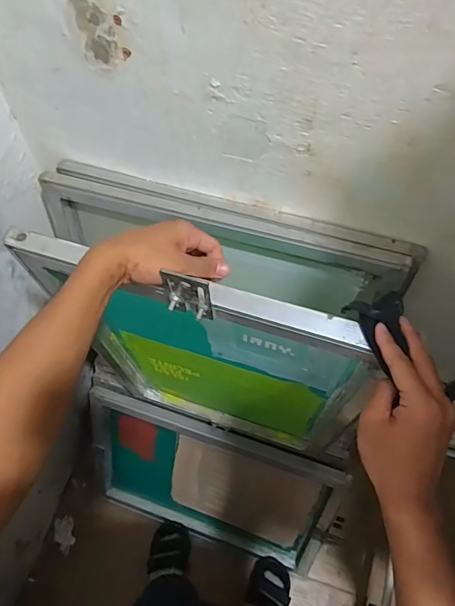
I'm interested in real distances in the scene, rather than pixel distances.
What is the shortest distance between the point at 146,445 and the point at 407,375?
944 mm

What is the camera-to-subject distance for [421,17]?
0.436 metres

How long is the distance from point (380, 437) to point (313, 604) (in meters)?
1.147

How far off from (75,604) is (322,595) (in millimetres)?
735

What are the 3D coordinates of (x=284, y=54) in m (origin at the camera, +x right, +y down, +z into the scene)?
(0.068, -0.294, 0.509)

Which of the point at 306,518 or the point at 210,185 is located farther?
the point at 306,518

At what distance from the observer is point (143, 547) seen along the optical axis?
135.5cm

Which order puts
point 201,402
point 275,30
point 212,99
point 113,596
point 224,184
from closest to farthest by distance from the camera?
point 275,30, point 212,99, point 224,184, point 201,402, point 113,596

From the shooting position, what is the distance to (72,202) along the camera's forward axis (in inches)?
32.39

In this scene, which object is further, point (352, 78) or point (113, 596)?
point (113, 596)

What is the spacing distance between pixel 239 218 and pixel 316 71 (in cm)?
27.2

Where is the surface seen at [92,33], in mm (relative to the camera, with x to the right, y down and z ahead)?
(-180, -360, 574)

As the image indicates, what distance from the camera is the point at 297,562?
1.230 metres

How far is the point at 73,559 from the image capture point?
133.4 centimetres

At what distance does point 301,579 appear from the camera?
1251 mm

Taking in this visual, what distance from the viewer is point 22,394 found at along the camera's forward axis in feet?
1.105

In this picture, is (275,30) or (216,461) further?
(216,461)

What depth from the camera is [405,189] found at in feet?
2.031

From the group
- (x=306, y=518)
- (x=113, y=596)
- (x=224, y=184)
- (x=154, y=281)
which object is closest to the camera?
(x=154, y=281)

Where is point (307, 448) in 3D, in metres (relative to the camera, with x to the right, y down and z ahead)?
(0.180, 0.329, 0.971)

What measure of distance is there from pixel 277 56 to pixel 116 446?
106.2 cm

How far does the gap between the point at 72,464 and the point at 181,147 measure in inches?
43.43

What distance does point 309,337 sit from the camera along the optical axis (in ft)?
1.457
